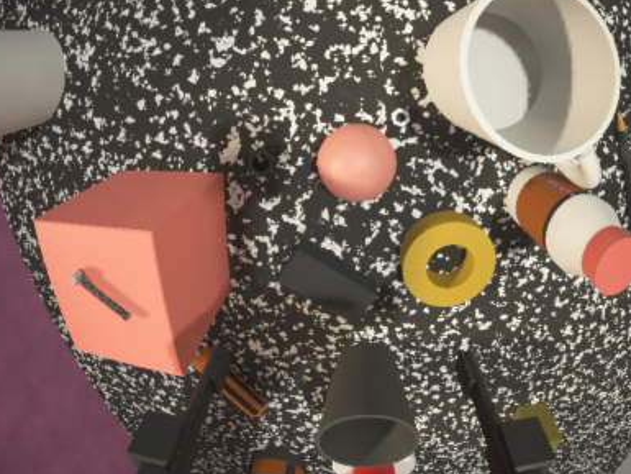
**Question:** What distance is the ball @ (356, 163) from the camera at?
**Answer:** About 16.9 cm

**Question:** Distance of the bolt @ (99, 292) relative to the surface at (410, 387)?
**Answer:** About 25.6 cm

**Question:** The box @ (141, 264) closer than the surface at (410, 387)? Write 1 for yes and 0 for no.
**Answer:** 1

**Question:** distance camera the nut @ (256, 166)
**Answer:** About 21.5 cm

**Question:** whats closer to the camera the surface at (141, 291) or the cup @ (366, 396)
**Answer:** The surface at (141, 291)

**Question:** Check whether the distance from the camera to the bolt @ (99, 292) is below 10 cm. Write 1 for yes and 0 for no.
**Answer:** 0

